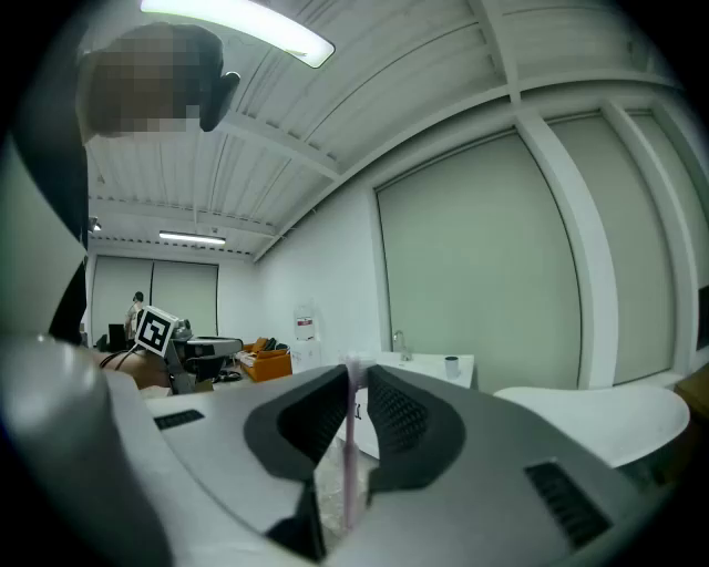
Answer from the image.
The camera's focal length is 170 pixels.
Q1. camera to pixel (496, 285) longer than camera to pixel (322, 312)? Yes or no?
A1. no

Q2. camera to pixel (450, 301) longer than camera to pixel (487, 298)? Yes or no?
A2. yes

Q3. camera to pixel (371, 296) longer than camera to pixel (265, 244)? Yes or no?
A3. no

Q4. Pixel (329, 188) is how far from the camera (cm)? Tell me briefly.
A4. Depth: 190 cm.

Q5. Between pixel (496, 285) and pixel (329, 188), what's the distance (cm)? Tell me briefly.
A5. ~201 cm

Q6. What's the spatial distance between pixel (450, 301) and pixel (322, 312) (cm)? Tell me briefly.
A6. About 150 cm.

